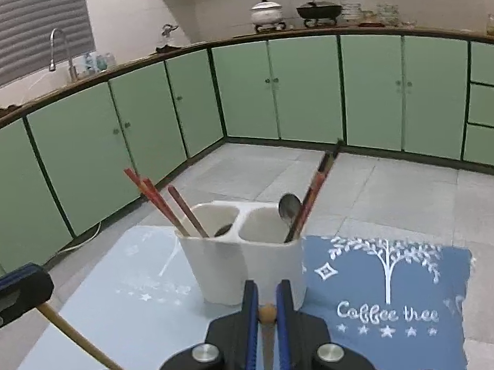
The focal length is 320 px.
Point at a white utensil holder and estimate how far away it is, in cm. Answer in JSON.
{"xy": [252, 250], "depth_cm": 34.6}
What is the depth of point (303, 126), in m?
2.043
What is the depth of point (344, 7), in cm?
157.6
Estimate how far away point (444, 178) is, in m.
1.585
